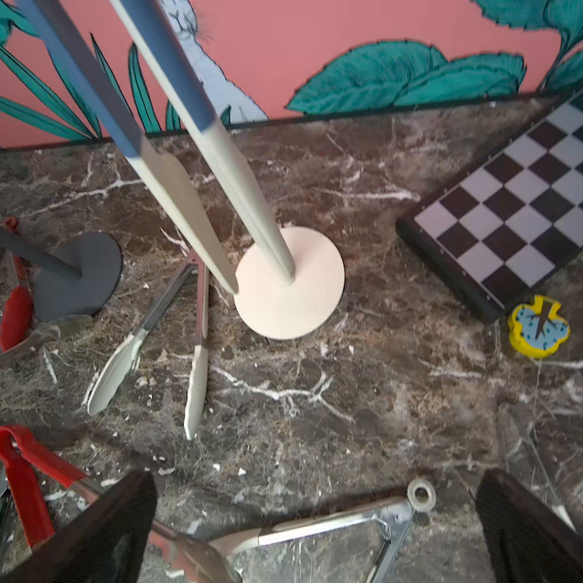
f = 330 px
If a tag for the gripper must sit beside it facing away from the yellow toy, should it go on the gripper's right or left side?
left

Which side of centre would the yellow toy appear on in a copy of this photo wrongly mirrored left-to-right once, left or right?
left

